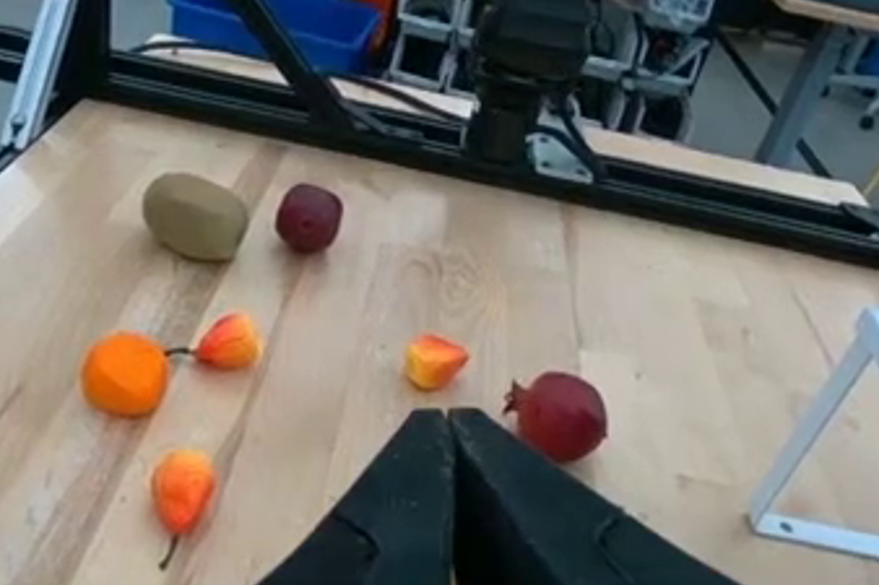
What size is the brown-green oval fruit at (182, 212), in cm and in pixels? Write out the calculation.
Real size ~ 6.9 cm
Endpoints: (143, 196), (242, 236)
Apparent size = sqrt((242 - 143)**2 + (236 - 196)**2) = 107 px
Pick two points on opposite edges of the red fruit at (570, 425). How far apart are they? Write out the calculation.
Real size ~ 4.7 cm
Endpoints: (530, 384), (594, 449)
Apparent size = sqrt((594 - 530)**2 + (449 - 384)**2) = 91 px
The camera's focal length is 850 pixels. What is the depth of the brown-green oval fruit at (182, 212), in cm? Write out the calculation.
Depth = focal length * real size / apparent size = 850 * 6.9 / 107 = 54.8 cm
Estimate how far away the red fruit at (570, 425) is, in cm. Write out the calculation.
Depth = focal length * real size / apparent size = 850 * 4.7 / 91 = 43.9 cm
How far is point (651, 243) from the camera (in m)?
0.688
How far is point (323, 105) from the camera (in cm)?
71.6
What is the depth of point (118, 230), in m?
0.570
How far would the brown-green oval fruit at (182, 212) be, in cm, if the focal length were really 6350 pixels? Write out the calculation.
Depth = focal length * real size / apparent size = 6350 * 6.9 / 107 = 409.5 cm
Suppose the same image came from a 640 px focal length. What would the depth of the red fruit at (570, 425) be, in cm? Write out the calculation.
Depth = focal length * real size / apparent size = 640 * 4.7 / 91 = 33.1 cm
